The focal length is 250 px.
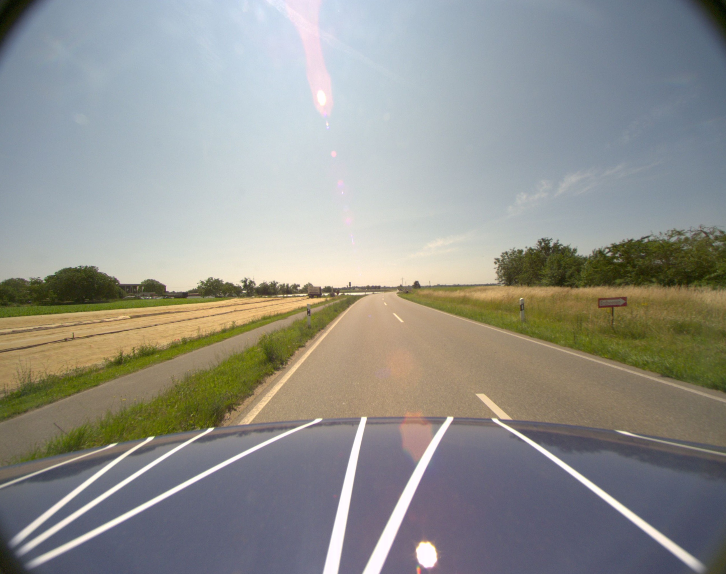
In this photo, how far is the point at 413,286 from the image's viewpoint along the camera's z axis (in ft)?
231

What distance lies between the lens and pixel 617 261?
20.7 m

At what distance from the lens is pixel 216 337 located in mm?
12909

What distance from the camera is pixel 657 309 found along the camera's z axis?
10879 millimetres

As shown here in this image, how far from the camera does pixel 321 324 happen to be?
10.2 m

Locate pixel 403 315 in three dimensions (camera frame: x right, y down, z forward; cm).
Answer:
(228, 151, 1501)

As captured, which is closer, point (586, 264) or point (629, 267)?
point (629, 267)

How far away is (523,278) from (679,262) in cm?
2326

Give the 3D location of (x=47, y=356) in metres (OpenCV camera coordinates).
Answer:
(-13.61, 2.84, 10.94)

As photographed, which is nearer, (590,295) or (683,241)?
(590,295)

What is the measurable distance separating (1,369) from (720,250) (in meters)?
33.2

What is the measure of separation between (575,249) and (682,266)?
59.7 ft

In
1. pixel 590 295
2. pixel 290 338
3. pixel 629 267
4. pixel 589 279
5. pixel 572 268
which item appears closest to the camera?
pixel 290 338

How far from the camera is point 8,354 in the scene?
38.5 feet

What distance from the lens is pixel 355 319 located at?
44.9ft

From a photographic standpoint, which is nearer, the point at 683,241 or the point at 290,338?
the point at 290,338

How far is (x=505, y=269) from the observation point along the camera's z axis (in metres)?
54.1

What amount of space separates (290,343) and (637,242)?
94.5ft

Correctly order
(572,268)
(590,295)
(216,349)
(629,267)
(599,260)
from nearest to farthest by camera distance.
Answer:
(216,349)
(590,295)
(629,267)
(599,260)
(572,268)

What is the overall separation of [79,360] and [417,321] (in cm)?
1407

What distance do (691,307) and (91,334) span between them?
110 feet

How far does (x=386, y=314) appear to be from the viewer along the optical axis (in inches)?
626

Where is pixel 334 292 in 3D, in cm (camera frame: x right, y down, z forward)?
(-801, 79, 6717)
